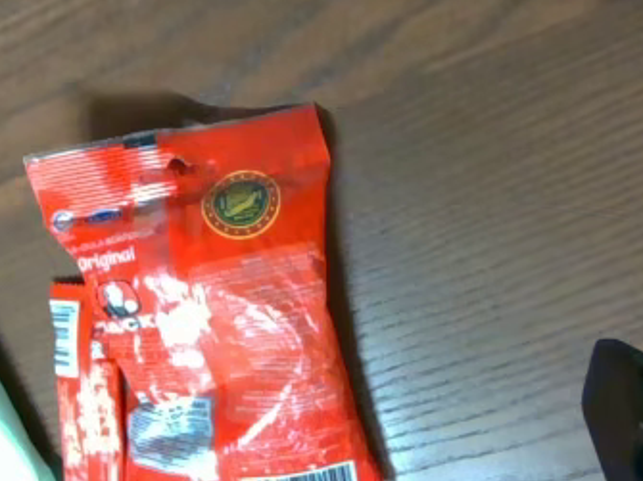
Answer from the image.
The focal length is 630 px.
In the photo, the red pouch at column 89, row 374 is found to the left of the gripper.
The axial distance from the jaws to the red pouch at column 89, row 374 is 5.4 inches.
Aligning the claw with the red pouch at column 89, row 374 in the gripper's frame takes 2.9 inches to the left and 4.6 inches down.
